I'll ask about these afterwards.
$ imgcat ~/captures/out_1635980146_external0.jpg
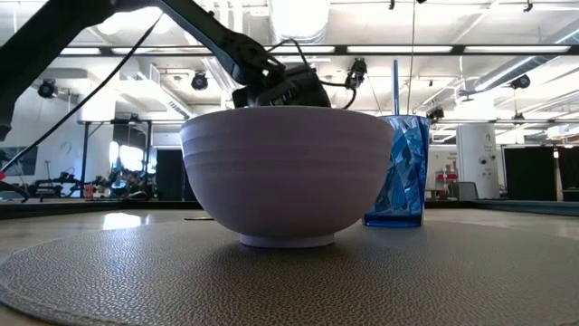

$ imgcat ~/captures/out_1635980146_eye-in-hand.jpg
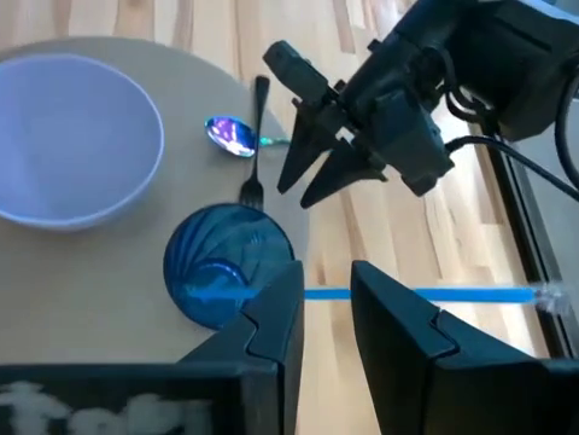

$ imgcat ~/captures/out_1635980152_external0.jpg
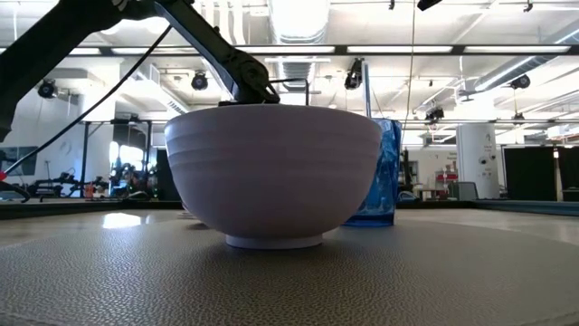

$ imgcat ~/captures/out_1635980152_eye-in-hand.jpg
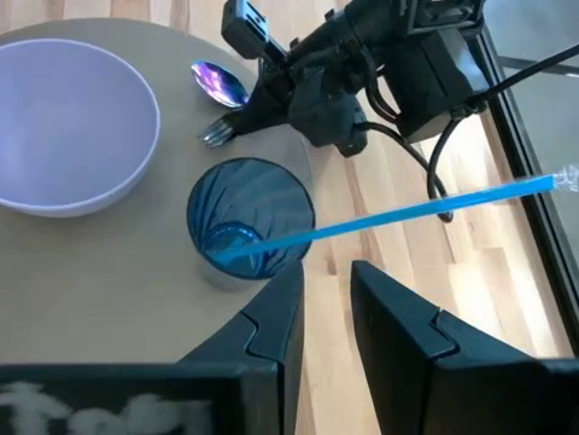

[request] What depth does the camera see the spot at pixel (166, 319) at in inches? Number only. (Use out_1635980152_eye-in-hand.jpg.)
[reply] 13.2
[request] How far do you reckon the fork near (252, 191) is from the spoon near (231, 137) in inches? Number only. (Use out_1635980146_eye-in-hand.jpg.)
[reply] 2.4
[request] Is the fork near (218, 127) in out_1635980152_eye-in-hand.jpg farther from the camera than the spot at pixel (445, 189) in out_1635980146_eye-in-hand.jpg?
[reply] No.
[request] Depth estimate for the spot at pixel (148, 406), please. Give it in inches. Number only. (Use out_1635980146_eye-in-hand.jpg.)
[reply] 1.4
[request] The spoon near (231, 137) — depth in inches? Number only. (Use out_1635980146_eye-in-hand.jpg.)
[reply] 16.1
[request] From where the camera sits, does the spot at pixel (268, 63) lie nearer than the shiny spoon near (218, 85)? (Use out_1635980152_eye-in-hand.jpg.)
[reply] Yes.
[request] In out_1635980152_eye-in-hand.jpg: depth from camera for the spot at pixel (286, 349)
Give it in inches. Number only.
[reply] 2.4
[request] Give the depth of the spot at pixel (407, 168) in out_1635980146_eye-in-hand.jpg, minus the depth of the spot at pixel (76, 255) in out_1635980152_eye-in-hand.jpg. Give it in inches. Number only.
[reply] -2.2
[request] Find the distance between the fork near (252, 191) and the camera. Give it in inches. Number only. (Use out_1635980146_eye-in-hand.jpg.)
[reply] 16.2
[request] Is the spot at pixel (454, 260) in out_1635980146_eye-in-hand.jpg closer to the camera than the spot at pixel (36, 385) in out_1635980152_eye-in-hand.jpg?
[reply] No.
